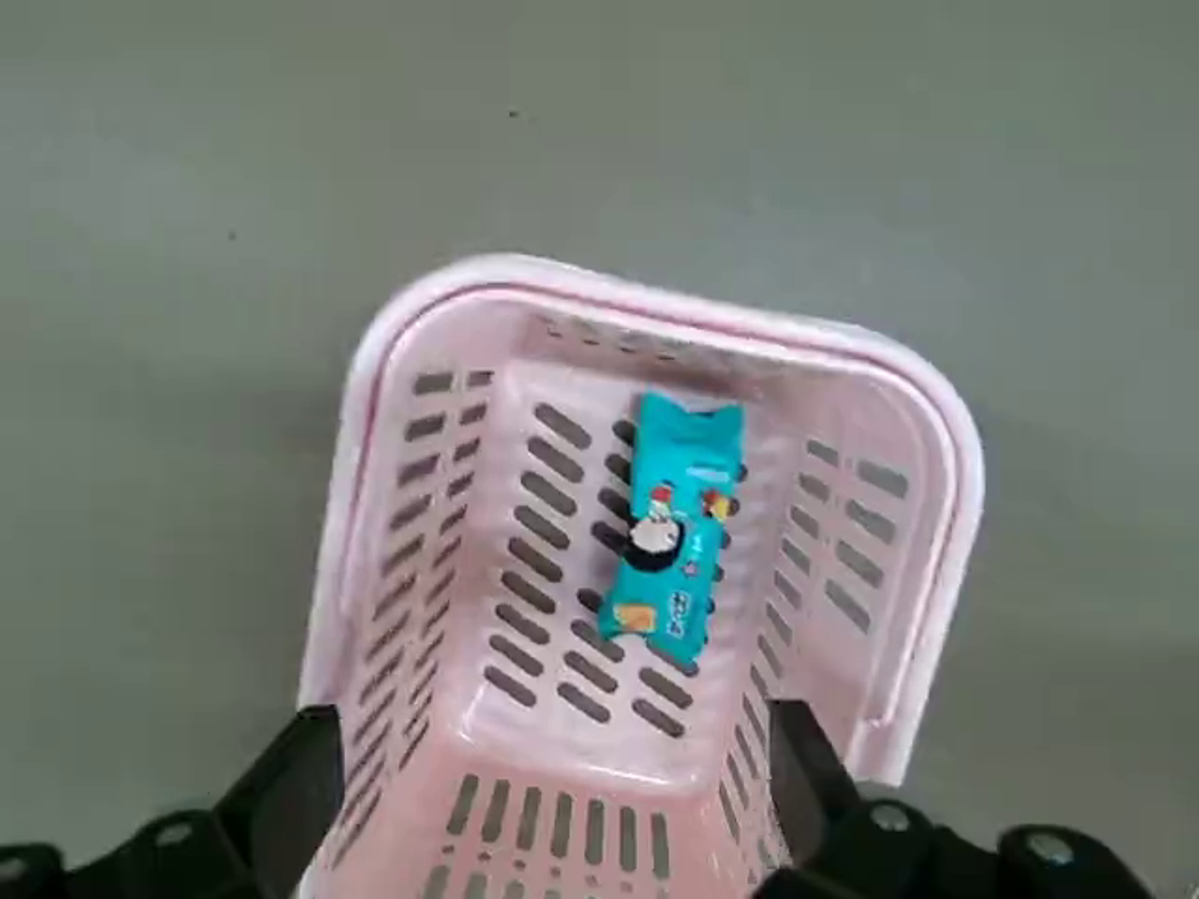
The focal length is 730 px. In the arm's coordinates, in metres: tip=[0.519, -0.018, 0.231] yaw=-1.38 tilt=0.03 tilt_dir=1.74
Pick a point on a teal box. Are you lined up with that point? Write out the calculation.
Teal box: at (671, 527)
Going straight down, the gripper lands at: (600, 507)
Error right in the picture ≈ 0.034 m
Error up in the picture ≈ -0.003 m
Picture right, in the arm's axes = (cos(yaw), sin(yaw)) = (cos(-1.38), sin(-1.38)) = (0.190, -0.982)
Picture up, in the arm's axes = (-sin(yaw), cos(yaw)) = (0.982, 0.190)
Move = error right × picture right + error up × picture up = 0.034 × (0.190, -0.982) + (-0.003) × (0.982, 0.190) = (0.004, -0.034) m
Target = tip + move = (0.519, -0.018) + (0.004, -0.034) = (0.523, -0.052) m
Distance to move = √(0.004² + (-0.034)²) = 0.034 m
Lined up (within 0.02 m)? 0.034 ≥ 0.02, so no
